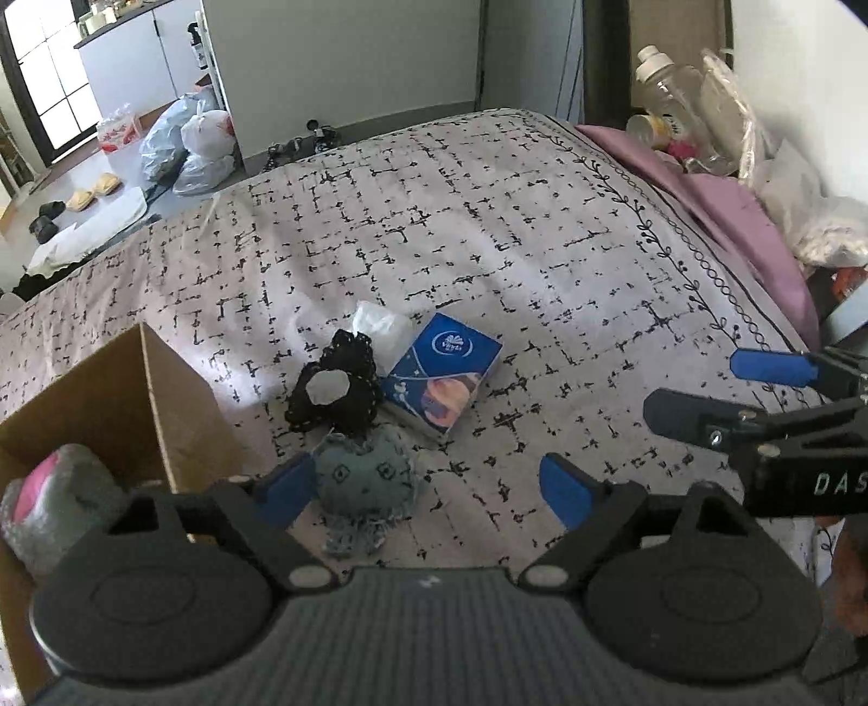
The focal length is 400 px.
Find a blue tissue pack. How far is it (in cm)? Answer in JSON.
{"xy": [435, 380], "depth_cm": 24.2}
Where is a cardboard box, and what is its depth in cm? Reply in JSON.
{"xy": [134, 403], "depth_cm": 19.6}
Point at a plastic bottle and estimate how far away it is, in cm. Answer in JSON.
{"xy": [670, 87], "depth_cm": 41.0}
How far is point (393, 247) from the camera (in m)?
0.334
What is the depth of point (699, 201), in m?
0.368
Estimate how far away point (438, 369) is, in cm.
24.6
